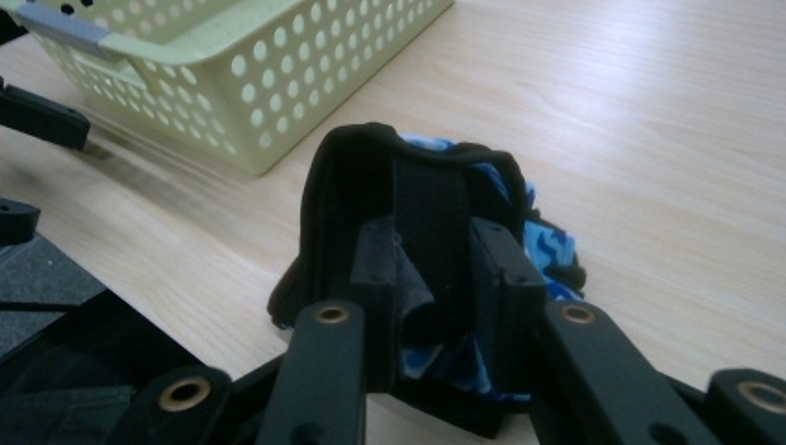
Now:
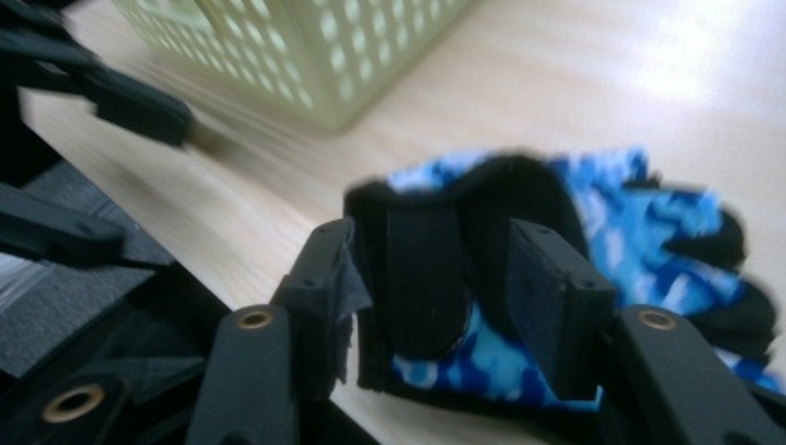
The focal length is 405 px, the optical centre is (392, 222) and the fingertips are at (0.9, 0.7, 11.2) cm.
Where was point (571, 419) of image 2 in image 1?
[411, 386]
